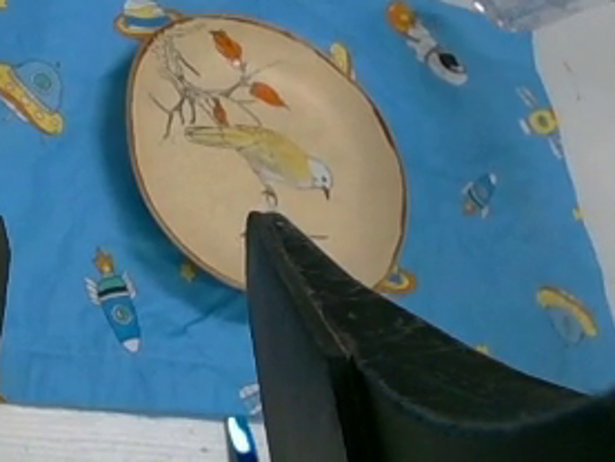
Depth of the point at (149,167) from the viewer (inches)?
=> Around 19.0 in.
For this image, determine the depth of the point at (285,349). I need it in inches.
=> The point at (285,349) sits about 4.3 in away.
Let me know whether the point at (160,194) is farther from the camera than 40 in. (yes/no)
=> No
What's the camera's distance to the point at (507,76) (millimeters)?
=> 738 mm, roughly.
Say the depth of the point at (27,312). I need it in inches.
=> Estimated at 16.4 in.
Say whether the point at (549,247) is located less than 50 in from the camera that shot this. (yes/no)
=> Yes
